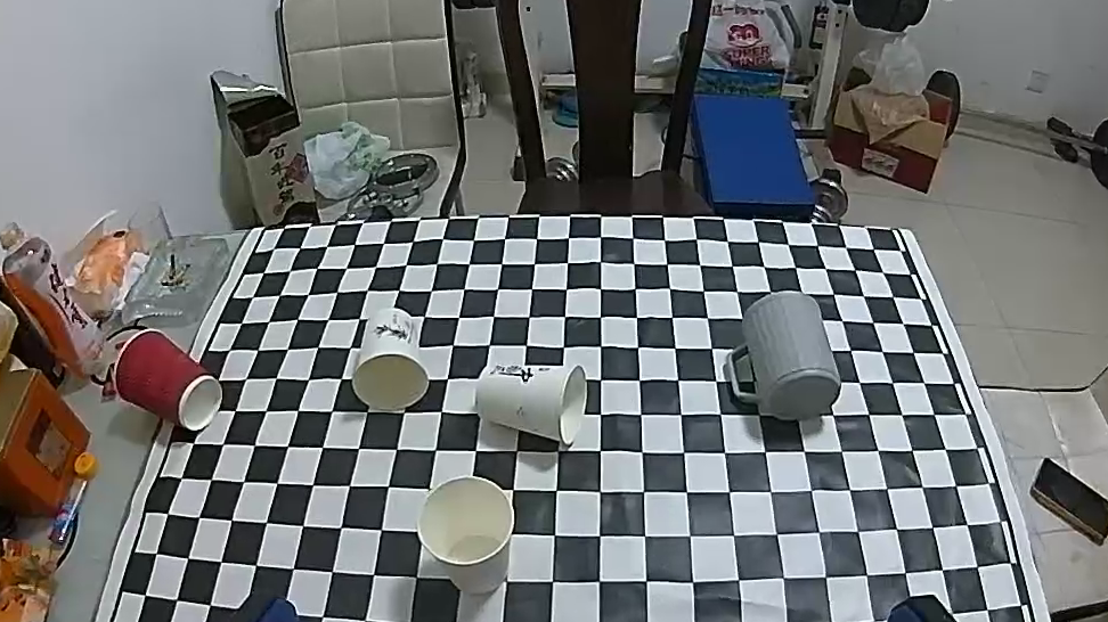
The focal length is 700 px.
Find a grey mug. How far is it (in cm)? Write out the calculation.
Pixel: (784, 353)
Endpoints: (758, 299), (795, 421)
Size in pixels = √((795 − 758)² + (421 − 299)²) = 127 px
Real size ≈ 12.4 cm
Distance from the camera = focal length × real size / size in pixels = 700 × 12.4 / 127 = 68.3 cm
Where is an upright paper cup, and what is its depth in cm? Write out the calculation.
Pixel: (467, 530)
Endpoints: (418, 532), (511, 542)
Size in pixels = √((511 − 418)² + (542 − 532)²) = 94 px
Real size ≈ 7.4 cm
Distance from the camera = focal length × real size / size in pixels = 700 × 7.4 / 94 = 55.1 cm
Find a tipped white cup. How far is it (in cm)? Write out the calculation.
Pixel: (536, 401)
Endpoints: (478, 378), (585, 409)
Size in pixels = √((585 − 478)² + (409 − 378)²) = 111 px
Real size ≈ 10.2 cm
Distance from the camera = focal length × real size / size in pixels = 700 × 10.2 / 111 = 64.3 cm
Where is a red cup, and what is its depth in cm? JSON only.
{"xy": [166, 379], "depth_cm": 59.5}
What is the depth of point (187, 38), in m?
0.92
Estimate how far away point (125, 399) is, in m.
0.61
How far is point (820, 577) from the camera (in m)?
0.56
